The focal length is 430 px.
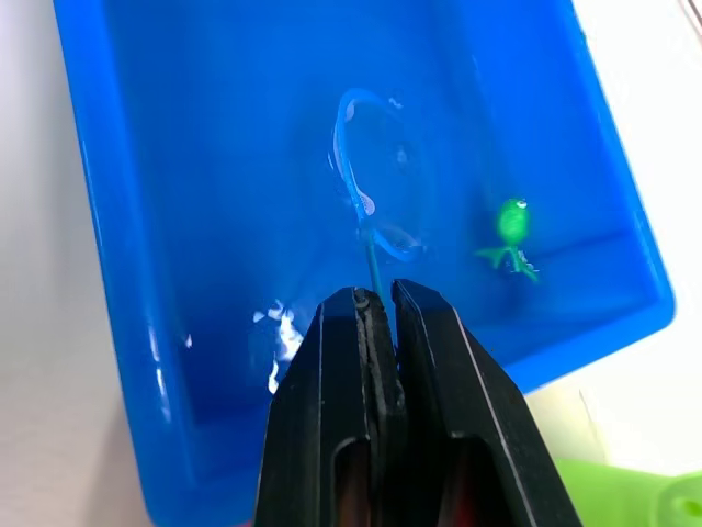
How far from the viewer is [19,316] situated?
147mm

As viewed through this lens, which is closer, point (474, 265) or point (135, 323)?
point (135, 323)

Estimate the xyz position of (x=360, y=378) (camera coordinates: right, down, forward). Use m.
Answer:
(0.001, 0.017, 0.062)

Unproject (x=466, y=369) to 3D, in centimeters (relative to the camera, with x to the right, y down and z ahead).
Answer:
(1.7, 1.6, 6.4)

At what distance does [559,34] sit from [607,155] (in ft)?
0.192

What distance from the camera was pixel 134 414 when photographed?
0.084 m

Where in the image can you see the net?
[368, 181]

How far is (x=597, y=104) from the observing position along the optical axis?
0.620ft

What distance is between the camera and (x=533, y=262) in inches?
8.69

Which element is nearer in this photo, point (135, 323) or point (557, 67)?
point (135, 323)

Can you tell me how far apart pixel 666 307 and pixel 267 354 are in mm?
169

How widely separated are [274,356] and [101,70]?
0.335 ft

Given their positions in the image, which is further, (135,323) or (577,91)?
(577,91)

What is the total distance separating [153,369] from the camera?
8.7 centimetres

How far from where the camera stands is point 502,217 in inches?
8.60

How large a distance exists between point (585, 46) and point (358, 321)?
0.616ft

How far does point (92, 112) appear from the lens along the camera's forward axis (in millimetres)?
93

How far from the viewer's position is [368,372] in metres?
0.066
